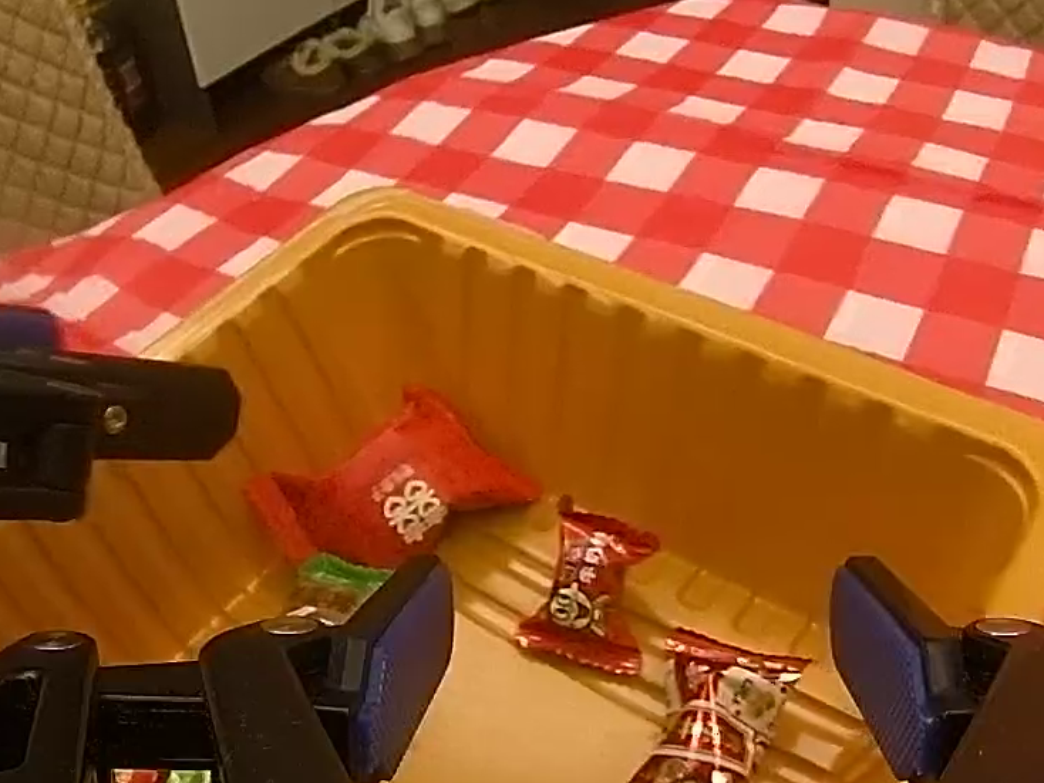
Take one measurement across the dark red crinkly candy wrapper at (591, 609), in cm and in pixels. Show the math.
True span ≈ 3.6 cm
Edge pixels: (574, 661), (622, 522)
Apparent span = √((622 - 574)² + (661 - 522)²) = 147 px
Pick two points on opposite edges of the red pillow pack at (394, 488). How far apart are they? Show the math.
True span ≈ 5.9 cm
Edge pixels: (286, 553), (475, 440)
Apparent span = √((475 - 286)² + (553 - 440)²) = 220 px
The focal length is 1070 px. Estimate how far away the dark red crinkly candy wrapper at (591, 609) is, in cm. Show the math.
Depth = focal length · true span / apparent span = 1070 · 3.6 / 147 = 26.2 cm
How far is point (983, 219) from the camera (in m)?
0.379
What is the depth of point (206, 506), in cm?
25.7
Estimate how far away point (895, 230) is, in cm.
37.7
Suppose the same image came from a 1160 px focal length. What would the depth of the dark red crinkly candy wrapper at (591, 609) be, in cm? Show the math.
Depth = focal length · true span / apparent span = 1160 · 3.6 / 147 = 28.4 cm
